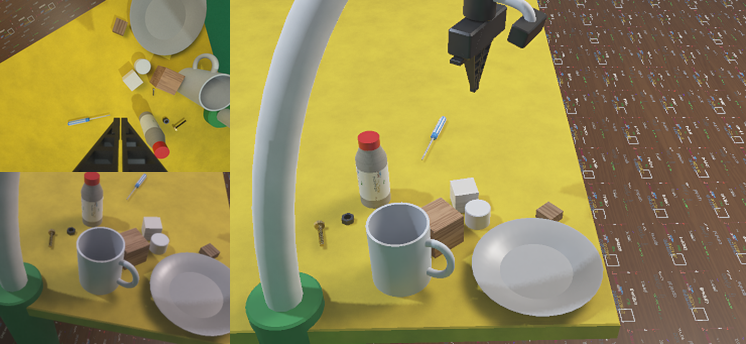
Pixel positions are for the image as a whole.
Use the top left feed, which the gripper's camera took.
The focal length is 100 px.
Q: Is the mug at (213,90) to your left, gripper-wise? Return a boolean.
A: false
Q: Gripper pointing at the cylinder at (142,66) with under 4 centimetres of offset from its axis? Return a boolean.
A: false
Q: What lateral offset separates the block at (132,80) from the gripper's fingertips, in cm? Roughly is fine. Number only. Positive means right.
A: +3
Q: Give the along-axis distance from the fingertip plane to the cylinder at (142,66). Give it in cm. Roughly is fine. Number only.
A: 15
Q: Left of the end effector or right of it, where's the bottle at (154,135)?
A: right
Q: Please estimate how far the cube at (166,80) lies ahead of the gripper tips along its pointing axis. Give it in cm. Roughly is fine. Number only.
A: 13
